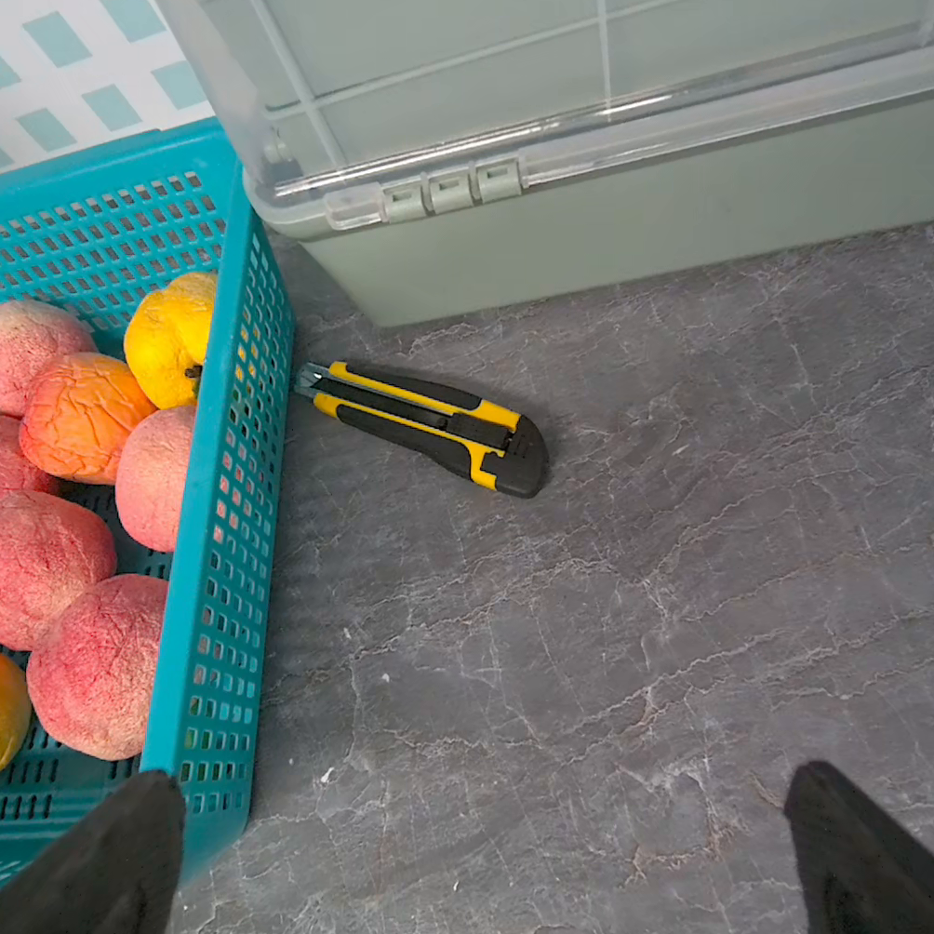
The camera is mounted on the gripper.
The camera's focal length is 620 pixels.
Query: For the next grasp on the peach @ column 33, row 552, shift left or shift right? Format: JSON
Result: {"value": "left"}
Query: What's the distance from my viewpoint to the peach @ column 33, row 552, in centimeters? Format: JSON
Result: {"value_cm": 29.9}
